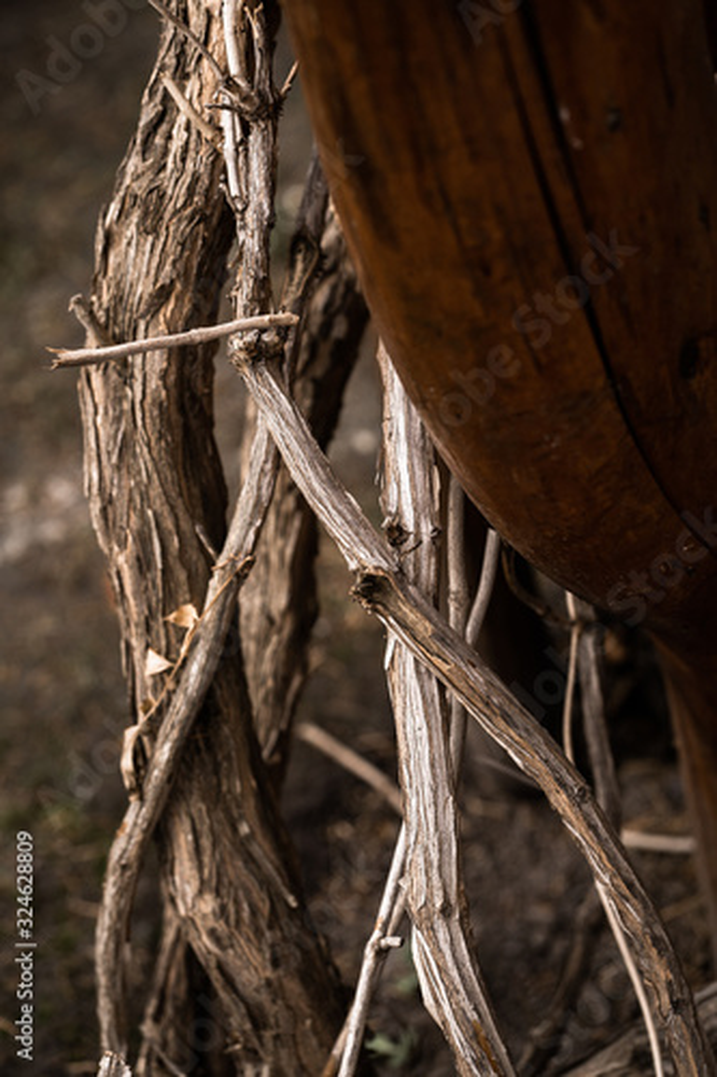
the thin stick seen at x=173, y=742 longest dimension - 36.6 centimeters
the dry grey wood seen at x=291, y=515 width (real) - 5.5 centimeters
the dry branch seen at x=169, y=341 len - 12.3 centimeters
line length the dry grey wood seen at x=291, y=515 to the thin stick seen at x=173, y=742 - 24.9 centimeters
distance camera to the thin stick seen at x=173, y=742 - 92.8 centimeters
